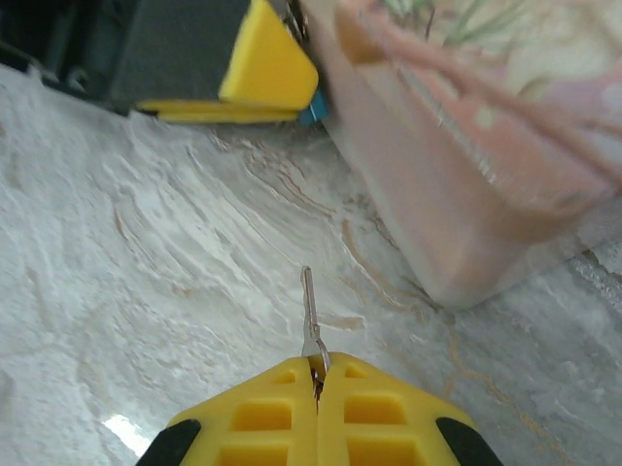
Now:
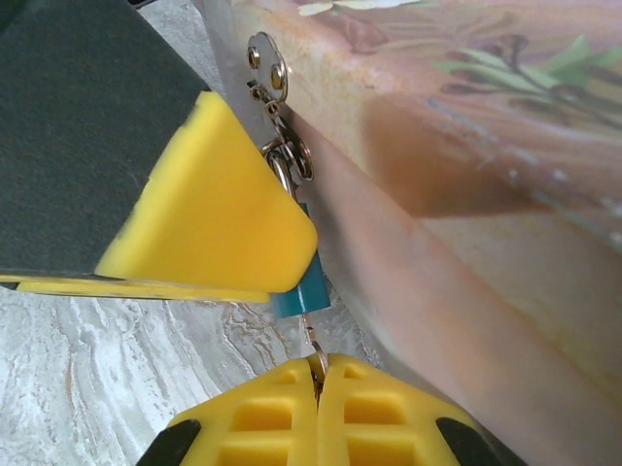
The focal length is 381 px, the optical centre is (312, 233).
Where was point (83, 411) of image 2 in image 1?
[136, 241]
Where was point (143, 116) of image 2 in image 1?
out of view
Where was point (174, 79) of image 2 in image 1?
moved
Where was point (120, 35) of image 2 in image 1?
out of view
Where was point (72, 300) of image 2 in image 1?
[104, 165]
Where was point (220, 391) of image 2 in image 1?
[251, 210]
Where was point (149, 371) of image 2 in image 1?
[187, 205]
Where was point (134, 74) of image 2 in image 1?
out of view
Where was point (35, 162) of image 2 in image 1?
out of view
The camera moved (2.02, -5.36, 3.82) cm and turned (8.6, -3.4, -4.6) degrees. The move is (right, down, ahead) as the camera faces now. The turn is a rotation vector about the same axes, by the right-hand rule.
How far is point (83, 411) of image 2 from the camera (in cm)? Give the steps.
In image 1: (136, 241)
Lens distortion: small
With the camera's turn undone = (136, 241) rotated by (-8.6, 3.4, 4.6) degrees = (159, 285)
Parallax in y = 285 - 411 = -126 px
Pixels from centre = 285 - 233 = 52 px
Depth = (focal length * move down - pixels from centre * move ahead) / parallax = (381 * (-5.36) - 52 * 3.82) / (-126) = (-2042.16 - 198.64) / (-126) = -2240.8 / (-126) = 17.8 cm
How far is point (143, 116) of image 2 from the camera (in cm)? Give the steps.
In image 1: out of view, so can't triangulate
Depth by eye ≈ 6.0 cm
